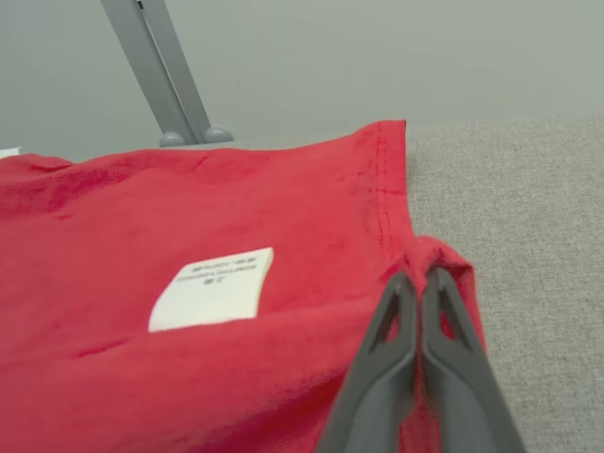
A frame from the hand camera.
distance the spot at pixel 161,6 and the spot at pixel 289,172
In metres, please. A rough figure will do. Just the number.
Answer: 0.45
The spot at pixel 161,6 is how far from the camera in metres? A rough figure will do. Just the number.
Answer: 0.63
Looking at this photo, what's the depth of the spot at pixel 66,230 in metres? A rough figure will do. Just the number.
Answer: 0.29
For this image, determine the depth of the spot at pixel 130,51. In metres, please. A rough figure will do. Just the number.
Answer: 0.67
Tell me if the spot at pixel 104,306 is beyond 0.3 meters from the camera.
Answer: Nope
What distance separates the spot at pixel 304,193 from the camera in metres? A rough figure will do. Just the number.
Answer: 0.26
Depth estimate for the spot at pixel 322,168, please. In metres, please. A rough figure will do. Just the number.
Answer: 0.28
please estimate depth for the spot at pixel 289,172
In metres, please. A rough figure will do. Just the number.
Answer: 0.29
